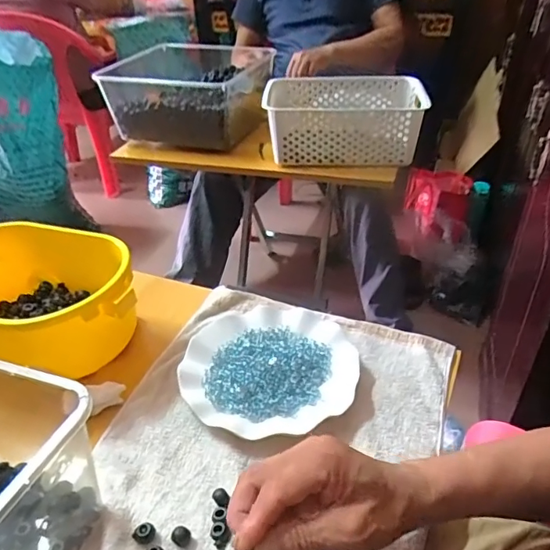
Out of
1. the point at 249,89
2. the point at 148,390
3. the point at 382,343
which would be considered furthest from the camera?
the point at 249,89

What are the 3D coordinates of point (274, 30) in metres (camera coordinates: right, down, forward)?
(0.002, -0.745, 1.645)

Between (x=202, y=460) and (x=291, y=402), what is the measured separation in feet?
0.331

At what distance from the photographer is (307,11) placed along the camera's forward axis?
1.587 m

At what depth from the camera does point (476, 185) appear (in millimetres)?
1556

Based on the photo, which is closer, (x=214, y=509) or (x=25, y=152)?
(x=214, y=509)

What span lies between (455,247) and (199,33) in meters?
1.208

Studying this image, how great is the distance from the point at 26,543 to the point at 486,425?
0.416 meters

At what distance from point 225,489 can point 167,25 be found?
1.626 metres

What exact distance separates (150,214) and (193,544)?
5.923 feet

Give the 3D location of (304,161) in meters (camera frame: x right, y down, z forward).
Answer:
(0.061, -0.217, 1.007)

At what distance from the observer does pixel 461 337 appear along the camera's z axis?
4.370 feet

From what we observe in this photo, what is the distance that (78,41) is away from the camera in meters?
1.801

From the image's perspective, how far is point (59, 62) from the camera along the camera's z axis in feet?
5.997

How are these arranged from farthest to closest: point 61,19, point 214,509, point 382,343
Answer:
point 61,19 → point 382,343 → point 214,509

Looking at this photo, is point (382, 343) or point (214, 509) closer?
point (214, 509)

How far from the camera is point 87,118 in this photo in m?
2.030

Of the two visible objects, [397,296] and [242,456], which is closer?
[242,456]

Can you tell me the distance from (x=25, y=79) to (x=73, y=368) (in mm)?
1259

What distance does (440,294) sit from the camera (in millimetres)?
1410

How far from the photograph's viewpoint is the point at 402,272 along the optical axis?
59.02 inches

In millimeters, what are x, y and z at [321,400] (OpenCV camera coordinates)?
(47, 127, 478)

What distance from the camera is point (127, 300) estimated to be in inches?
20.32
